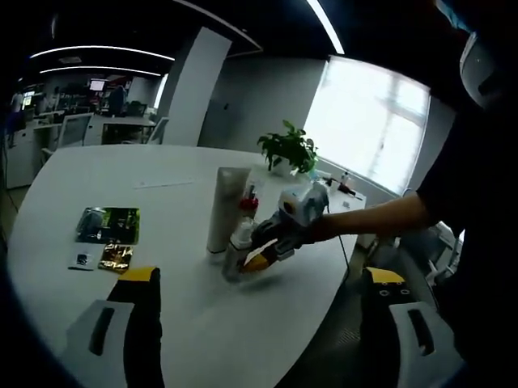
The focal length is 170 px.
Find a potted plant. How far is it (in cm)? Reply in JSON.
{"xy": [287, 153], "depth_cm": 102.8}
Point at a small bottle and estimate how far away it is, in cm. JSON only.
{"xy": [236, 246], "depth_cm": 24.7}
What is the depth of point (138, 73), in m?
3.403
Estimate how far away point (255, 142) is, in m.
3.021
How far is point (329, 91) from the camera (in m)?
2.180
